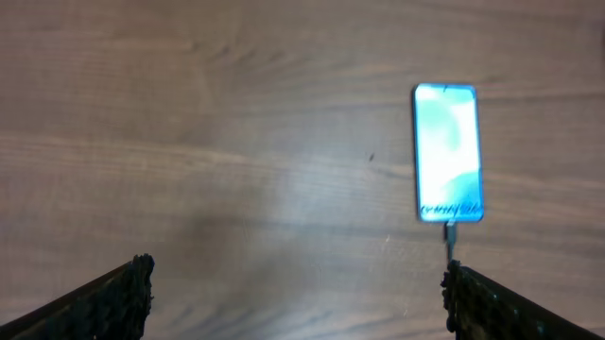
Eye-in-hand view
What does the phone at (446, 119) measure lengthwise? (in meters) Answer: It's 0.159 m long.
